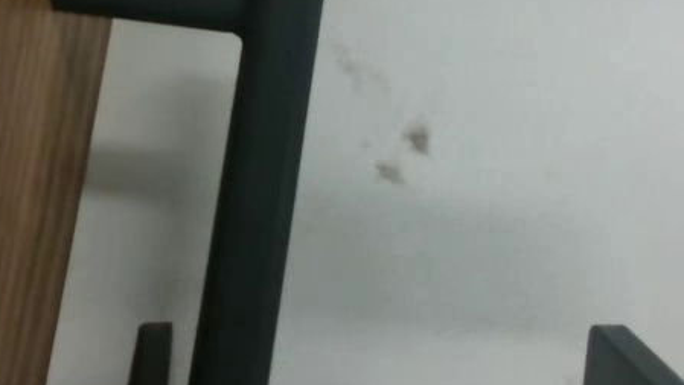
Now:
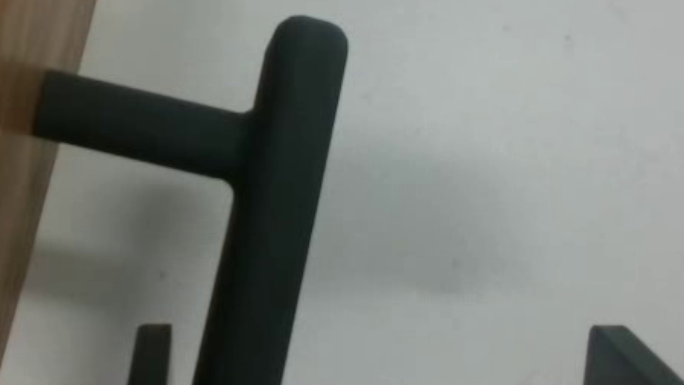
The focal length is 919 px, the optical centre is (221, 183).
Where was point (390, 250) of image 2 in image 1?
out of view
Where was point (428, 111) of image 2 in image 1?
out of view
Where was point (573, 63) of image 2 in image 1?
out of view
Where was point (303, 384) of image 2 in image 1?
out of view
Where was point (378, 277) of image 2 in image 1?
out of view
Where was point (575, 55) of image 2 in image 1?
out of view
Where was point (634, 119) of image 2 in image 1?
out of view
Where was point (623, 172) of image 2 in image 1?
out of view
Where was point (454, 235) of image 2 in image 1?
out of view
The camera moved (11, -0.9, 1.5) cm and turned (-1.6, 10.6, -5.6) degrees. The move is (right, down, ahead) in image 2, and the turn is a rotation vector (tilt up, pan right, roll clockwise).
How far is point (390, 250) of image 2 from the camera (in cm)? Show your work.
Match in image 1: out of view, so can't triangulate
Depth by eye ≈ 25.1 cm
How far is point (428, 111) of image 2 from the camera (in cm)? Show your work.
Match in image 1: out of view, so can't triangulate
Depth by eye ≈ 25.9 cm
